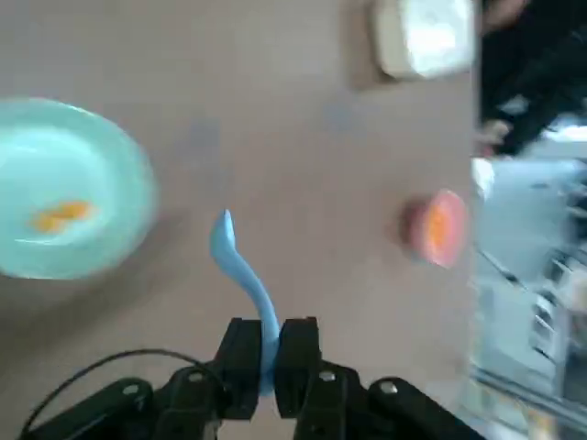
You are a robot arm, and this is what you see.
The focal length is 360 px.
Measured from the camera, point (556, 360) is 2507 millimetres away.
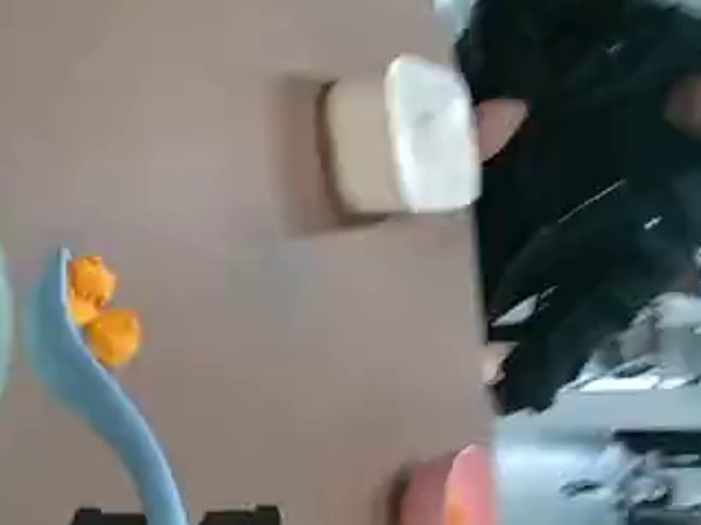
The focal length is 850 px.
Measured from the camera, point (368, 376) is 719 millimetres away.
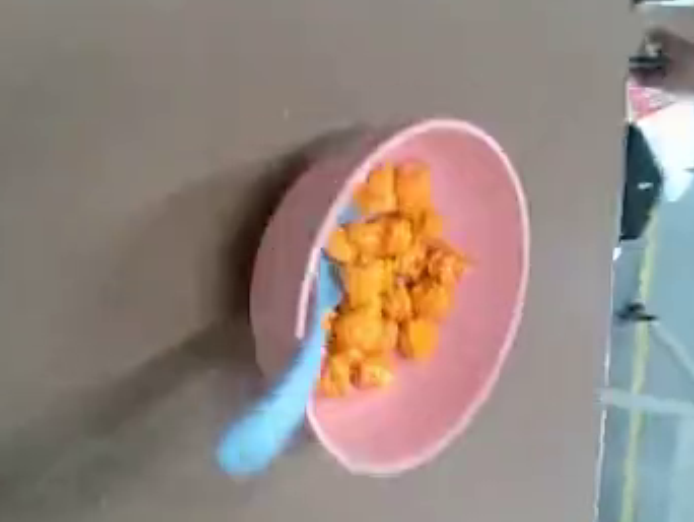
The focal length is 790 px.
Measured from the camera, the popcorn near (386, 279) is 334 millimetres away.
